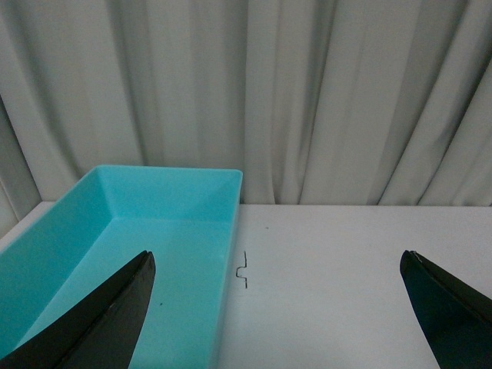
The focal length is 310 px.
Input: Please report the distance between the fingertips and the teal bin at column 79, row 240. Roughly is fine.
Output: 45 cm
